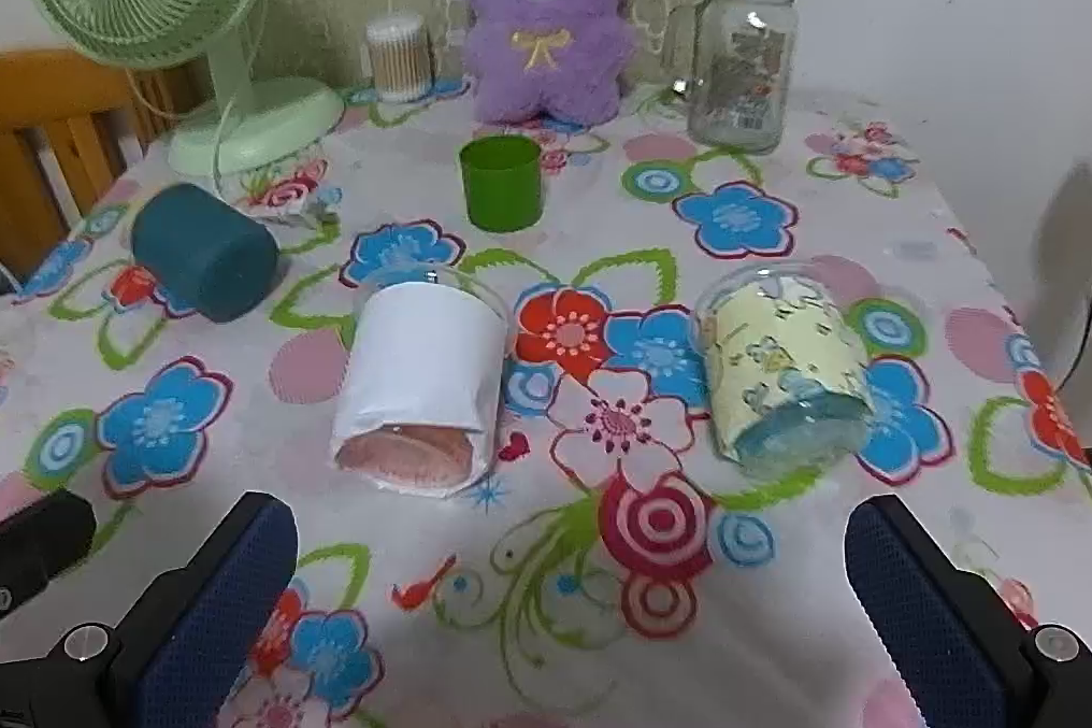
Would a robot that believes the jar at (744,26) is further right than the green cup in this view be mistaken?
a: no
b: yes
a
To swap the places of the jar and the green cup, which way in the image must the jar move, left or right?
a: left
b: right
a
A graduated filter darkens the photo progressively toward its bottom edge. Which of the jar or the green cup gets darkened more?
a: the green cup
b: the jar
a
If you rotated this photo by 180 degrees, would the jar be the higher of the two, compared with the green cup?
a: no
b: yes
a
